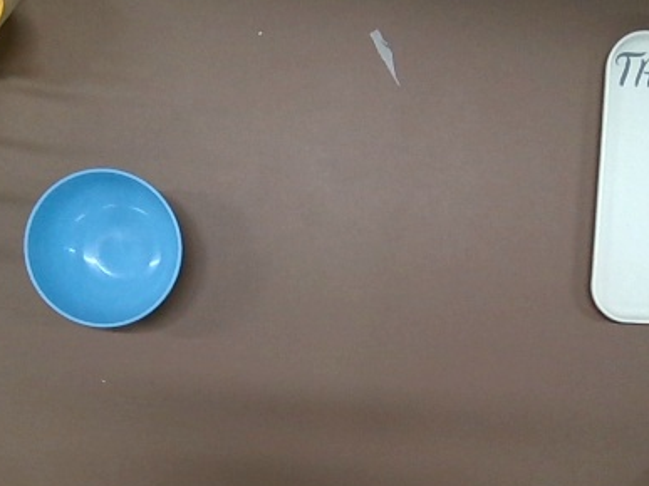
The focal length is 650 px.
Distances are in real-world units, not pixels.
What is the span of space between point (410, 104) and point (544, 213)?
159 millimetres

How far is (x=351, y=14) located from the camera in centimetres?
61.0

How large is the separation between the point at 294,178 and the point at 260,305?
121 mm

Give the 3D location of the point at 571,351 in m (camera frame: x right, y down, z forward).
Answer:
(0.230, 0.101, 0.595)

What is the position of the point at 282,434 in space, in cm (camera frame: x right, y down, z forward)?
(-3.9, 18.0, 59.6)

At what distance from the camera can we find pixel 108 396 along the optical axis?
0.600m

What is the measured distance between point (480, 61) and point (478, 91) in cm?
2.7

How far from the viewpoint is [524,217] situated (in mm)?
601

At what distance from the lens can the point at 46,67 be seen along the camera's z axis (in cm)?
61.2

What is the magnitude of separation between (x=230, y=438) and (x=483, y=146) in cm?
35.8

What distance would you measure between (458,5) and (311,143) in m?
0.183

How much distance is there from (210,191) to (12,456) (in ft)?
1.026

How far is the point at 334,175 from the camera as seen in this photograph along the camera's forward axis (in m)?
0.605

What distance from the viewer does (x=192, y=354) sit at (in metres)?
0.600

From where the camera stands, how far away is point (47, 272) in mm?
563

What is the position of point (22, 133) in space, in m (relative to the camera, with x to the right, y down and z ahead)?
(-0.278, -0.100, 0.610)

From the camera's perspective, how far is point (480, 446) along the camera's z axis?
593 mm

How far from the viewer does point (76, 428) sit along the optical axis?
599 millimetres
